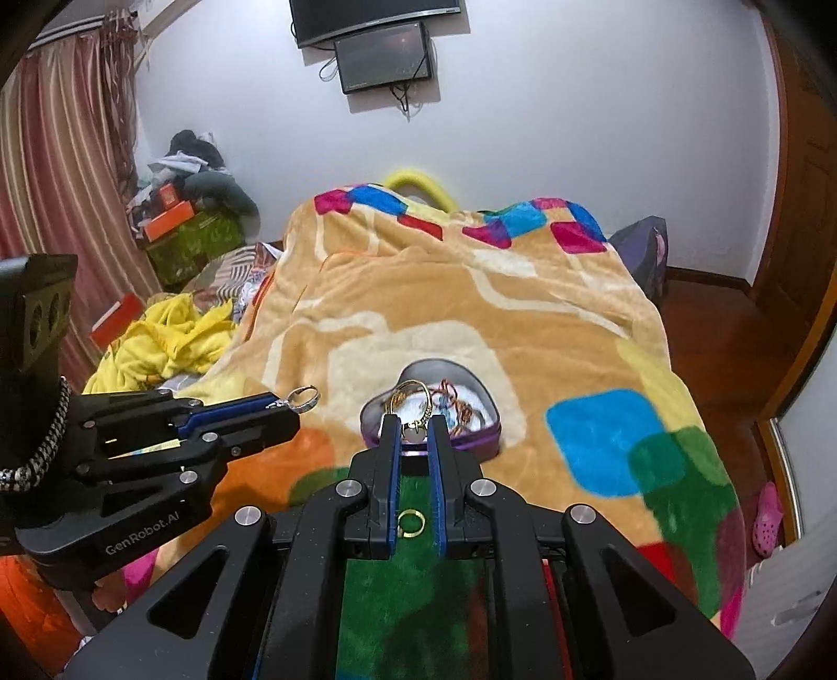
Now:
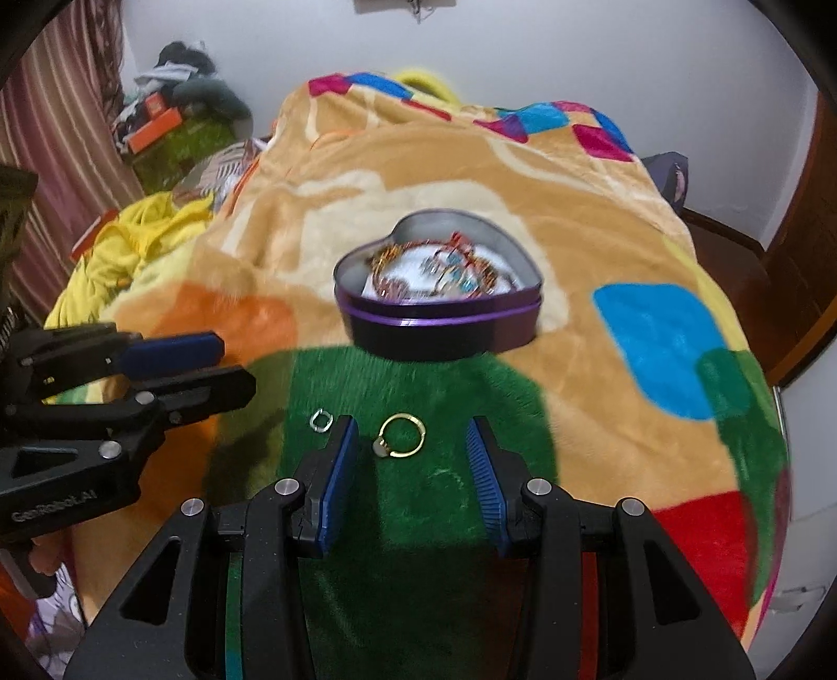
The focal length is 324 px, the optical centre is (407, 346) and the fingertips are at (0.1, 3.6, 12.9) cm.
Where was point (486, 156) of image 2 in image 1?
[469, 293]
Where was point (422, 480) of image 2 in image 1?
[424, 549]
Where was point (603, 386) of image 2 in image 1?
[547, 482]
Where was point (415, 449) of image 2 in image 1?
[419, 530]
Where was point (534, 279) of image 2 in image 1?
[496, 416]
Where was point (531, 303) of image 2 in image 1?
[494, 433]
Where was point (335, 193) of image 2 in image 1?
[350, 332]
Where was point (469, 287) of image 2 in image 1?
[452, 423]
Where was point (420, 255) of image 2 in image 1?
[419, 397]
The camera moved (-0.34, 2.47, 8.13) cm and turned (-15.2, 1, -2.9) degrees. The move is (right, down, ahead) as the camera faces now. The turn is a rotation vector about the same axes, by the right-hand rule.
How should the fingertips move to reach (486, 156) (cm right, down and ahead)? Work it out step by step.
Match in image 1: (469, 293)
Lens distortion: too large to triangulate
Depth ≈ 26.1 cm
Right of the camera ≈ 7.4 cm
Down from the camera ≈ -17.9 cm
Offset = (right, down, depth) - fingertips = (7.4, -17.9, 26.1) - (0.1, 3.6, 12.9) = (7.3, -21.5, 13.2) cm
Between the fingers? no
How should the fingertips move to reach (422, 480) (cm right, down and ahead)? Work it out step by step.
Match in image 1: (424, 549)
Lens distortion: too large to triangulate
Depth ≈ 11.7 cm
Right of the camera ≈ 0.6 cm
Down from the camera ≈ 5.2 cm
Offset = (right, down, depth) - fingertips = (0.6, 5.2, 11.7) - (0.1, 3.6, 12.9) = (0.5, 1.6, -1.2) cm
Between the fingers? maybe
